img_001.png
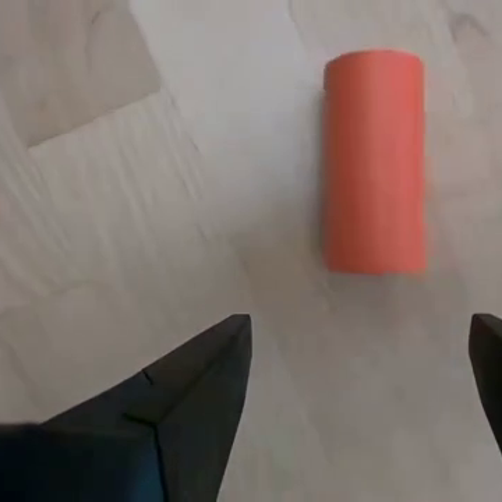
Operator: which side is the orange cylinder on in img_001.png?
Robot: right
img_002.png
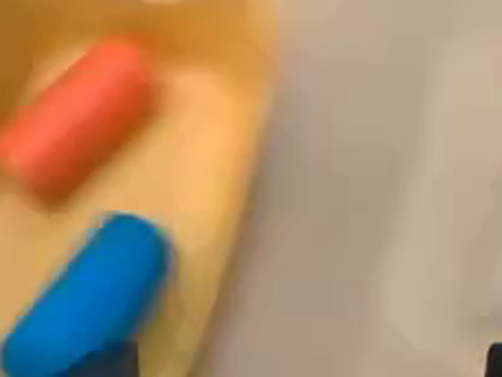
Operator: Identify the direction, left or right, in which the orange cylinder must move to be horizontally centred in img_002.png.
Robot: right
